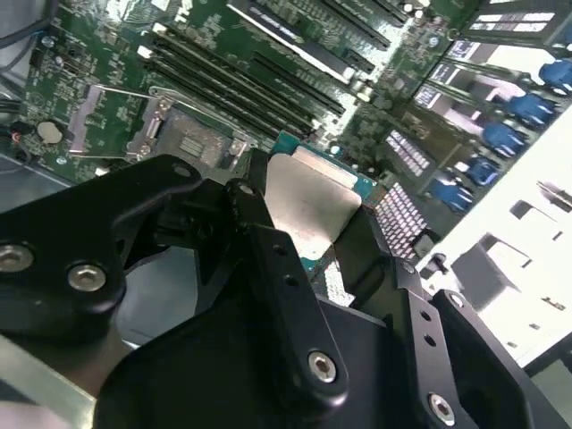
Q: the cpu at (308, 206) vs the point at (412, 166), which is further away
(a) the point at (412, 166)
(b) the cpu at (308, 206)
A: (a) the point at (412, 166)
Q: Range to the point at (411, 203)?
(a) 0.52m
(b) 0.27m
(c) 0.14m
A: (b) 0.27m
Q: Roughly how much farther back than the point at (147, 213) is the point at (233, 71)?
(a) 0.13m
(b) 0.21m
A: (b) 0.21m
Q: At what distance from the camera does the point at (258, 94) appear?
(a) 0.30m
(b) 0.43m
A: (a) 0.30m
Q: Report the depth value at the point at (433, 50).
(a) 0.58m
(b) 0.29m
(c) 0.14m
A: (b) 0.29m
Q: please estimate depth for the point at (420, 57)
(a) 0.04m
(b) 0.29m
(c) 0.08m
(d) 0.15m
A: (b) 0.29m
